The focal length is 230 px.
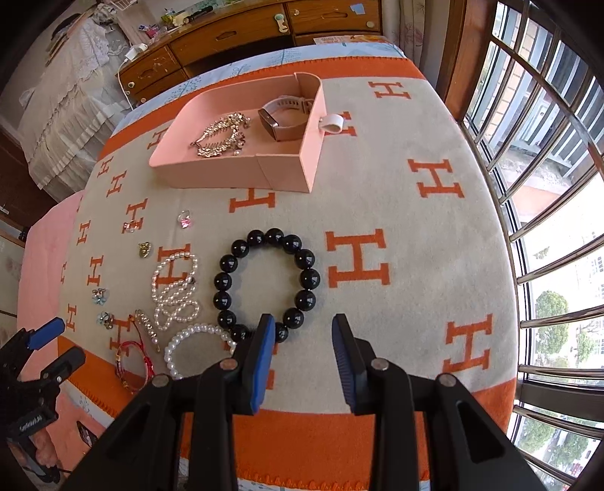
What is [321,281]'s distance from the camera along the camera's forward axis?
17.2 centimetres

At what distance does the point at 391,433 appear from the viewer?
4.4 centimetres

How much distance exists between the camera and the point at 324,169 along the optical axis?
0.20 m

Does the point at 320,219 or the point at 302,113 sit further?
the point at 302,113

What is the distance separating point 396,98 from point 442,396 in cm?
29.8

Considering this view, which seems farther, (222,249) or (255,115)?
(255,115)

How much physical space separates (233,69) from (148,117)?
0.638 ft

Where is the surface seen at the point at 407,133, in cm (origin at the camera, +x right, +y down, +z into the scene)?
(10.9, -13.2, 19.7)

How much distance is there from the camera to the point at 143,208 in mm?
237

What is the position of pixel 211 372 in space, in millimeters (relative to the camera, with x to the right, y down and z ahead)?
(-32, 39, 69)

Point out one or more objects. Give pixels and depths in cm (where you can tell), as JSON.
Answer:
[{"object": "gold necklace", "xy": [223, 134]}, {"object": "pink tray", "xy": [281, 176], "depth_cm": 17.8}, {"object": "black bead bracelet", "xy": [266, 285]}, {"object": "watch", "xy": [287, 115], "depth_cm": 22.9}]

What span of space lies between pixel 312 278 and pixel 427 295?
8.8cm

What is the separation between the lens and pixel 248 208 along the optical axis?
202mm

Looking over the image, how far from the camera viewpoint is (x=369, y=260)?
0.556 feet

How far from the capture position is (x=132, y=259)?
217 mm

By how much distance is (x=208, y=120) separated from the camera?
0.821 ft

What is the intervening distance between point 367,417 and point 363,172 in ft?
0.66
